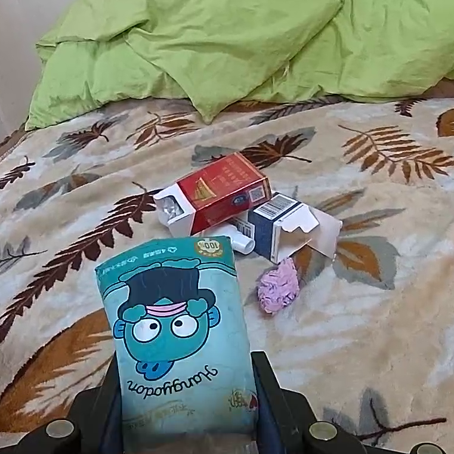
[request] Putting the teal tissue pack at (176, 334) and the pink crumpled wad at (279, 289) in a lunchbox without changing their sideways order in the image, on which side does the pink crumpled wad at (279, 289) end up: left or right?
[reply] Right
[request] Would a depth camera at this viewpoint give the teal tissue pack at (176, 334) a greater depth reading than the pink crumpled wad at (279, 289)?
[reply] No
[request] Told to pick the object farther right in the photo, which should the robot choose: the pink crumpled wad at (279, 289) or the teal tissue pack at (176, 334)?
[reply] The pink crumpled wad
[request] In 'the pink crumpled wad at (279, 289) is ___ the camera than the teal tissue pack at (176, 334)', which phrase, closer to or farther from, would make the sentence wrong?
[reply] Closer to
